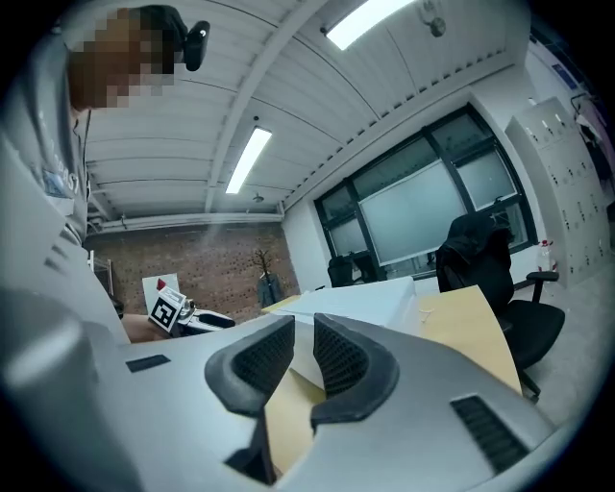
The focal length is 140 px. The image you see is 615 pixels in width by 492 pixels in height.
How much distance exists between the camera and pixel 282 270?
363.4 centimetres

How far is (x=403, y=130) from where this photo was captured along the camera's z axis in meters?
1.670

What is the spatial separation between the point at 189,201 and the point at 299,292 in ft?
10.804

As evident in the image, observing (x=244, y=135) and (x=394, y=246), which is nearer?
(x=244, y=135)

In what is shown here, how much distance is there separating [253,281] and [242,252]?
692mm

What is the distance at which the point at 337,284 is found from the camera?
8.569 feet

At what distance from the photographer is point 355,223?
111.93 inches

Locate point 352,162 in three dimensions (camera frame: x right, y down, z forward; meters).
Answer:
(0.864, -1.465, 2.378)

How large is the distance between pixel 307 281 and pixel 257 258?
52.86 inches

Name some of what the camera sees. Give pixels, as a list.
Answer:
- microwave [356,298]

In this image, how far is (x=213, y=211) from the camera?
3.040m

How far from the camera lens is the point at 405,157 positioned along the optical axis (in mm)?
1998

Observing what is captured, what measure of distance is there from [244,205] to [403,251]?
3510 mm

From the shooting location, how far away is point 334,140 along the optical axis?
82.99 inches

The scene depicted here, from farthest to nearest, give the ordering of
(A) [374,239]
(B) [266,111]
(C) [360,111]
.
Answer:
1. (A) [374,239]
2. (C) [360,111]
3. (B) [266,111]

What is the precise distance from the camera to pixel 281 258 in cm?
370.8

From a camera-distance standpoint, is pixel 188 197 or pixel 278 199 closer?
pixel 188 197

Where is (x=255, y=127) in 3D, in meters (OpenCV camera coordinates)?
(-0.508, -1.196, 1.221)
